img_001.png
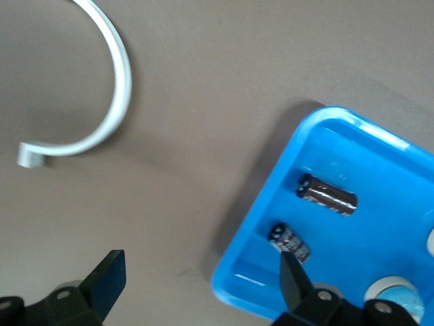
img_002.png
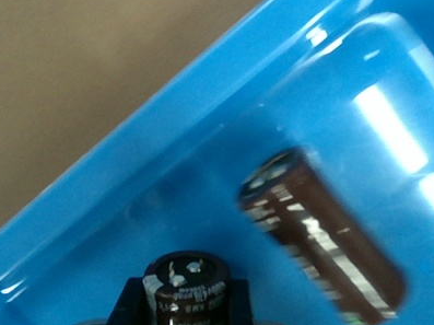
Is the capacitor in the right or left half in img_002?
right

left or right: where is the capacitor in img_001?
right

